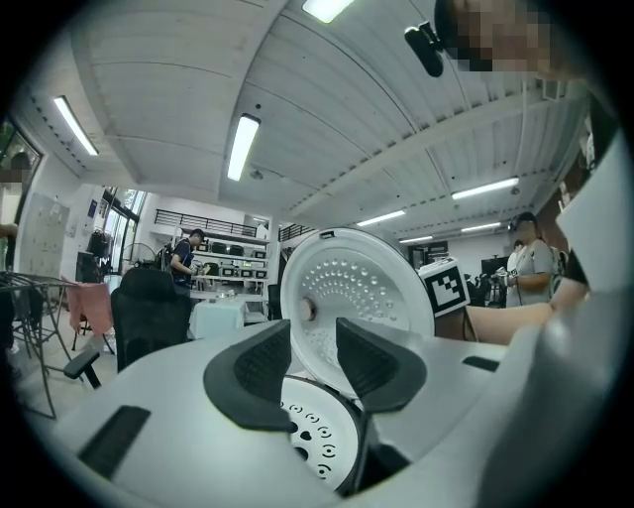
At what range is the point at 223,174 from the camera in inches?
84.89

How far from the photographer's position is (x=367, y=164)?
195.5 cm

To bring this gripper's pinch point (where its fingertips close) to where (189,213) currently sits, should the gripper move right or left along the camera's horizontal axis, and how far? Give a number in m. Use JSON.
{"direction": "left", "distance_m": 5.856}

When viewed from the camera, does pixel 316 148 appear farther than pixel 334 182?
No

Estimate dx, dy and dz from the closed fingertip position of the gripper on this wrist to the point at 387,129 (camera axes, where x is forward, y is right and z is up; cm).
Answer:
(128.4, 84.7, 146.5)

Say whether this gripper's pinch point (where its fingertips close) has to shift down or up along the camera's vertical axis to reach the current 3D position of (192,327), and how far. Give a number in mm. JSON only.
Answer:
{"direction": "down", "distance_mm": 1015}

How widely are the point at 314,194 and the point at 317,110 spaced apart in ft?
5.793

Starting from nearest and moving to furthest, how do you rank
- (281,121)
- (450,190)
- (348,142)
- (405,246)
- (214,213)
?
(281,121) < (348,142) < (450,190) < (405,246) < (214,213)

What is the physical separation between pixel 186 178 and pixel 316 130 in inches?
98.88

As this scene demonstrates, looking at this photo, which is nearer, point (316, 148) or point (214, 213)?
point (316, 148)

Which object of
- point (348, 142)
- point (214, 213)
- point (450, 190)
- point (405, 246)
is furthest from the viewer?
point (214, 213)

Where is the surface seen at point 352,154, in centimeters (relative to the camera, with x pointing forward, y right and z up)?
(187.6, 51.4, 132.9)

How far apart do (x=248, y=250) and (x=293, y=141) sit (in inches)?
88.00

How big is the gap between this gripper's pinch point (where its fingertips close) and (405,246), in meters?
6.124

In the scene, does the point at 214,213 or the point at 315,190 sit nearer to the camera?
the point at 315,190

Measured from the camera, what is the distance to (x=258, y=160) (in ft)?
6.580

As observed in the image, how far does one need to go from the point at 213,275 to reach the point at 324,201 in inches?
107.85

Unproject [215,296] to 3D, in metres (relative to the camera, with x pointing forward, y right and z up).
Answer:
(2.028, -1.565, -0.746)

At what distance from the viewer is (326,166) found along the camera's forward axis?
2.167 metres

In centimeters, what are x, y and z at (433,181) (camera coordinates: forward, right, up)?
(214.9, 211.8, 121.5)

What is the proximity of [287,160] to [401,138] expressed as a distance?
160.5 centimetres

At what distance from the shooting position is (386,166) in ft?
6.588

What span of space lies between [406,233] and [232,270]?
531.9cm

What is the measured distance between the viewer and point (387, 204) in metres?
3.209

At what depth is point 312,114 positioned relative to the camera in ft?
4.256

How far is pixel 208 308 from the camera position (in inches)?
65.55

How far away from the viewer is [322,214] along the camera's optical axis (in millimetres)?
4009
